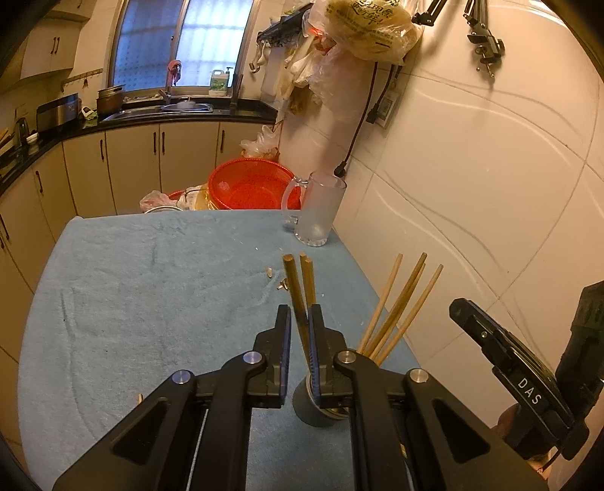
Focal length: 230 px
Need to know if the point at [419, 99] is further from the camera than the point at [269, 431]. Reply YES or NO. YES
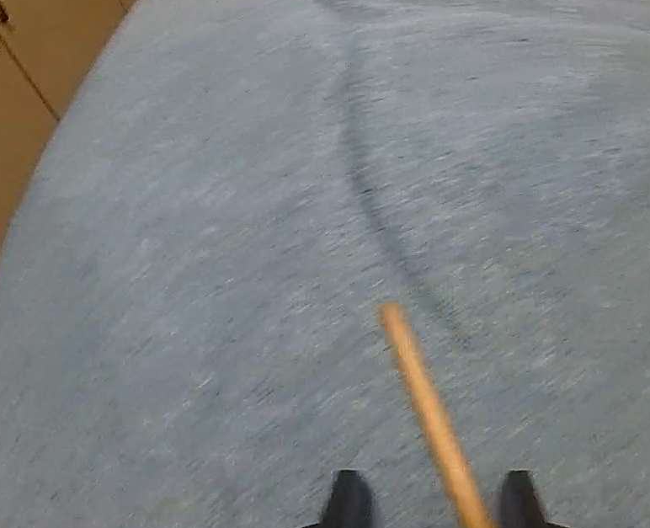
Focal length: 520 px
Need to know if the point at [134, 90] is further from the camera than the point at [541, 92]. Reply YES or NO. YES
